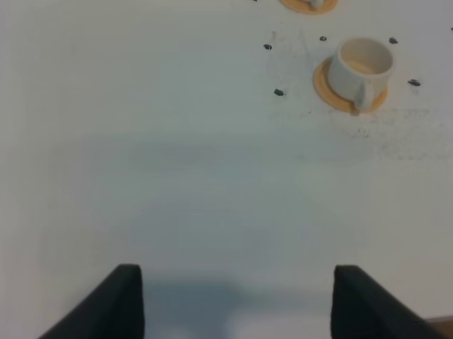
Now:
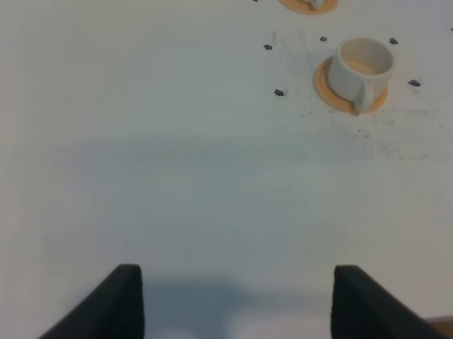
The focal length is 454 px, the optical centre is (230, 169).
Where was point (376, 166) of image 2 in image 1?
[376, 166]
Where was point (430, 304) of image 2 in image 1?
[430, 305]
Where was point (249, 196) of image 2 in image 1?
[249, 196]
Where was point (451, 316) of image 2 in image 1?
[451, 317]
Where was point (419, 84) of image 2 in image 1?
[419, 83]
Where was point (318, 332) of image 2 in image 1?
[317, 332]
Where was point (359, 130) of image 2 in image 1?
[359, 130]
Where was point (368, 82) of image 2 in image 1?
[368, 81]
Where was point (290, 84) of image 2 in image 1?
[289, 84]
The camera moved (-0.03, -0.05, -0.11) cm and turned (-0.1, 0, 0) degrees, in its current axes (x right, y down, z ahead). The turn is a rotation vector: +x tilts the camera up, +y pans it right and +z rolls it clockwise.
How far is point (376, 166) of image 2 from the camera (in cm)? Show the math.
Same point in image 1: (376, 166)
Lens distortion: small
Corrected for the turn = (376, 166) rotated by (0.1, 0, 0) degrees = (376, 165)
Parallax in y = 165 − 166 = -1 px, too small to triangulate
Depth by eye ≈ 41.0 cm
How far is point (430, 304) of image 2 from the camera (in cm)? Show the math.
Same point in image 1: (430, 305)
Lens distortion: small
Corrected for the turn = (430, 305) rotated by (0.1, 0, 0) degrees = (430, 304)
Parallax in x = 430 − 430 = 0 px, too small to triangulate
Depth by eye ≈ 34.4 cm
